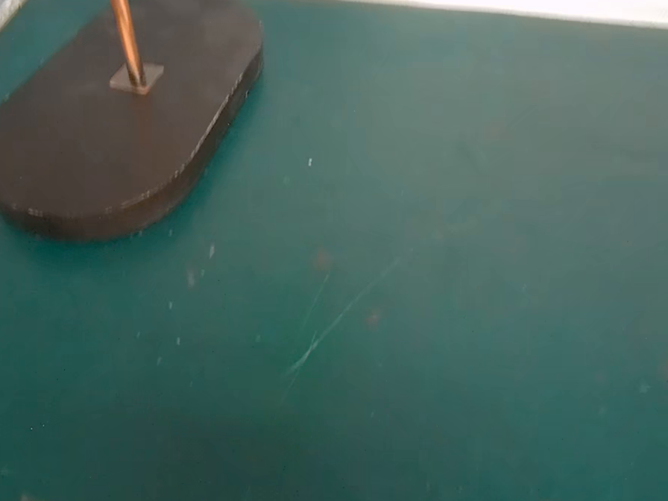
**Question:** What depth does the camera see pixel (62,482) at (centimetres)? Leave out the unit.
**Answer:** 17

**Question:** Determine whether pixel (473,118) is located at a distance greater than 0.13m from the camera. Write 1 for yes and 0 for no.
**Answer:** 1

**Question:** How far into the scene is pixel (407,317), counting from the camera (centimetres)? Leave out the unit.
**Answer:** 22

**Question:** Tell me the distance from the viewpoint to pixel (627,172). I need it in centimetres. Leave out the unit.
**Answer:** 30

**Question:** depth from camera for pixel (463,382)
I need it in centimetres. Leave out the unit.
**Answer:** 21

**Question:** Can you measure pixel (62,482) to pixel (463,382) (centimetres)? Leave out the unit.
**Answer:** 16

